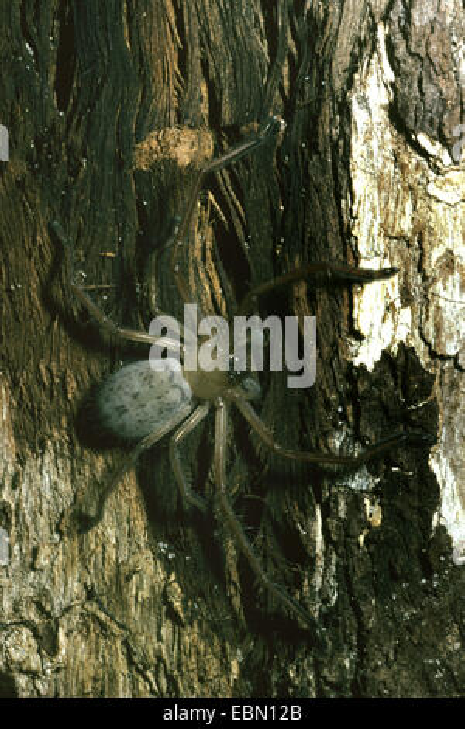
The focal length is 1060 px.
### The spider at (x=205, y=391): how wide?
Approximately 6.9 cm.

### camera to the spider at (x=205, y=391) distance pls
Approximately 22.4 cm.

